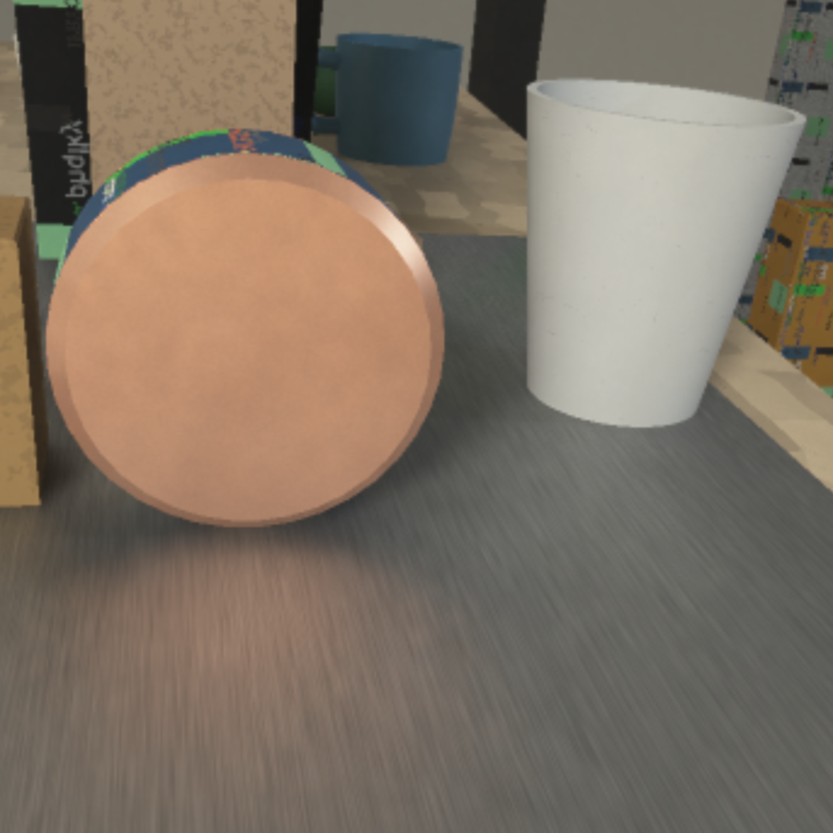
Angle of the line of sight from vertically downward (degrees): 66 deg
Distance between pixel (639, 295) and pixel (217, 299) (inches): 5 inches
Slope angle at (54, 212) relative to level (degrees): 73 deg
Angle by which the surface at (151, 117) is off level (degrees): 90 deg
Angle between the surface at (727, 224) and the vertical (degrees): 8 deg
